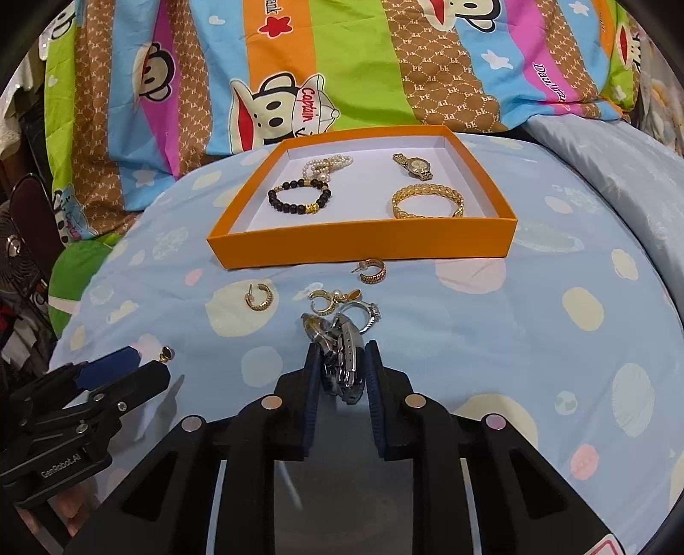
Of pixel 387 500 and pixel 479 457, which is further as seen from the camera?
pixel 387 500

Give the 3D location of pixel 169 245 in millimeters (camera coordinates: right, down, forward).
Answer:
(-189, -46, 241)

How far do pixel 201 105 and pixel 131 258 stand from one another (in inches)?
16.45

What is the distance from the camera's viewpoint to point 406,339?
0.433 feet

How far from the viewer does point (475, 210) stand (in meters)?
0.189

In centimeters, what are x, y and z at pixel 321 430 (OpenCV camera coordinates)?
(-1.0, 6.6, 10.9)

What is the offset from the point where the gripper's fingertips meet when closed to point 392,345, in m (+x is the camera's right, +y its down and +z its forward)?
(0.024, -0.007, 0.002)

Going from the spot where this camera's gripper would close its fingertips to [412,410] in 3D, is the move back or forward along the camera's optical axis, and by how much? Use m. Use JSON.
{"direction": "back", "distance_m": 0.057}

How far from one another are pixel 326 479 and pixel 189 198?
14.24 inches

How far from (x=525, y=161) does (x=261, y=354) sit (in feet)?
1.153

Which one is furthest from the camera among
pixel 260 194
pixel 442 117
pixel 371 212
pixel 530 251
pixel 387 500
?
pixel 442 117

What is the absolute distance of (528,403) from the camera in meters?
0.094

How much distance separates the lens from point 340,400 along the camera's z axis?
11.7 cm

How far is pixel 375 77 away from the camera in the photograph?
350mm

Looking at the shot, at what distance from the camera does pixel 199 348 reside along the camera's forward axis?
151mm

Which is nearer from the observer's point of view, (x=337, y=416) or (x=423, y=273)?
(x=337, y=416)

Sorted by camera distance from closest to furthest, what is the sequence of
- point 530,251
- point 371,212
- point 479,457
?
point 479,457, point 530,251, point 371,212

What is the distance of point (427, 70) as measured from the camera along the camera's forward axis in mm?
330

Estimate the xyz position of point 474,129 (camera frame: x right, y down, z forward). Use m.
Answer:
(0.202, -0.244, 0.318)

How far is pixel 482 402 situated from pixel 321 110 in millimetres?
481

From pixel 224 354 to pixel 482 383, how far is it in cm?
14.2

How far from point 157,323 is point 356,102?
0.431m

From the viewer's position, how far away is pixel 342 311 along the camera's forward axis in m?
0.149

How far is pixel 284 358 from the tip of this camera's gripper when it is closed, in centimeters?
3.4

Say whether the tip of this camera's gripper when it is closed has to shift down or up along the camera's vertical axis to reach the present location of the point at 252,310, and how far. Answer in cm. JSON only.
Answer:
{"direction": "up", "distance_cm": 2.2}

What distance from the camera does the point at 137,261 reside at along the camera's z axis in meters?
0.240

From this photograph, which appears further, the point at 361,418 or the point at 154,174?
the point at 154,174
